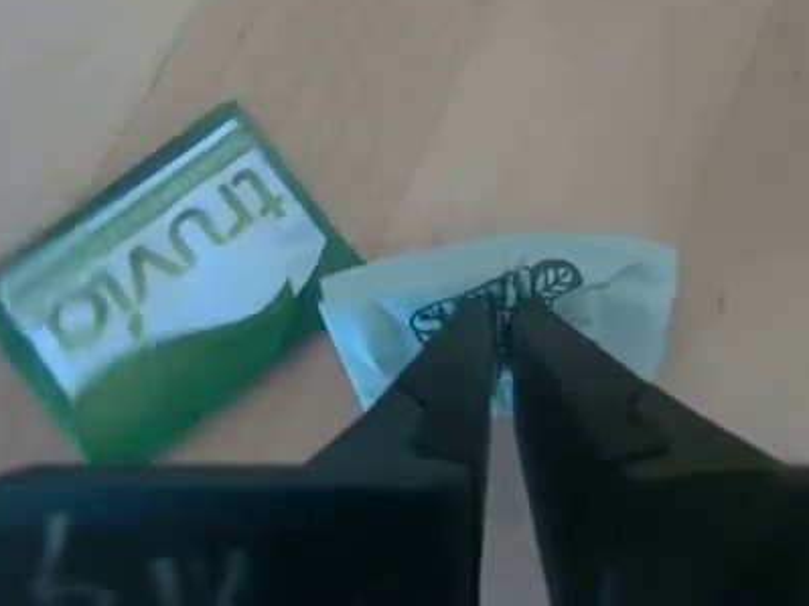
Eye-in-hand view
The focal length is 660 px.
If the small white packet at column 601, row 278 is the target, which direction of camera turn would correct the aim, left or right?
Right.
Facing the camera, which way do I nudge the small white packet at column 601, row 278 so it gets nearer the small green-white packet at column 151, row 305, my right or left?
Right.
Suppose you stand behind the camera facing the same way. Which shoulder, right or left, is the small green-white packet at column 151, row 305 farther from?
Right.
